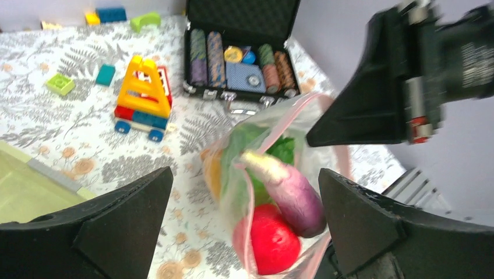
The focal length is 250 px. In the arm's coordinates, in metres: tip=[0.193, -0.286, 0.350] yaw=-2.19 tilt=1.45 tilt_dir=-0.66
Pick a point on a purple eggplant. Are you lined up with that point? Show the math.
Purple eggplant: at (294, 192)
Spot straight below the gripper: (182, 256)
Offset right in the picture ~ 0.060 m
Offset up in the picture ~ 0.013 m
Picture right, in the arm's axes = (cos(yaw), sin(yaw)) = (cos(-2.19), sin(-2.19)) = (-0.580, -0.814)
Picture up, in the arm's axes = (-sin(yaw), cos(yaw)) = (0.814, -0.580)
Move = offset right * picture right + offset up * picture up = 0.060 * (-0.580, -0.814) + 0.013 * (0.814, -0.580) = (-0.024, -0.056) m
Target = tip + move = (0.193, -0.286) + (-0.024, -0.056) = (0.169, -0.342) m
Length of the move = sqrt((-0.024)**2 + (-0.056)**2) = 0.061 m
Lined up (within 0.02 m)? 0.061 >= 0.02, so no
